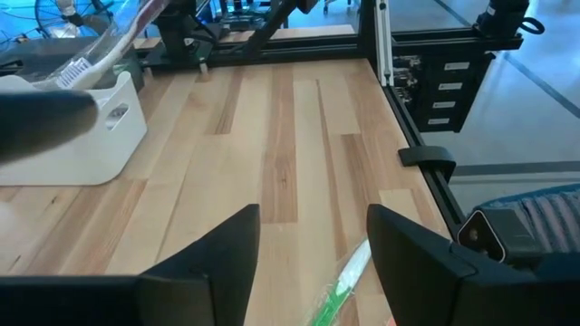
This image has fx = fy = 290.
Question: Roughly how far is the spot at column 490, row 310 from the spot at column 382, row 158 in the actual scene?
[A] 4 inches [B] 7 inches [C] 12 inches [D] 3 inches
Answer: C

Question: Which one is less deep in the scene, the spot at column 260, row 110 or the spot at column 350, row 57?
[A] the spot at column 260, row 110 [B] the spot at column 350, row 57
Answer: A

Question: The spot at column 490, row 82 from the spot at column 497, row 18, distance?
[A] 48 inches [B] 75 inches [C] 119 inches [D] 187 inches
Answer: B

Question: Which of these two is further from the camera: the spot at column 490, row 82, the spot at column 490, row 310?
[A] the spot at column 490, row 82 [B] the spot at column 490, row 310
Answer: A

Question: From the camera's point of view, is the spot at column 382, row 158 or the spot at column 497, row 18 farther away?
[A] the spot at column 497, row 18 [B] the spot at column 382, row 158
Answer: A

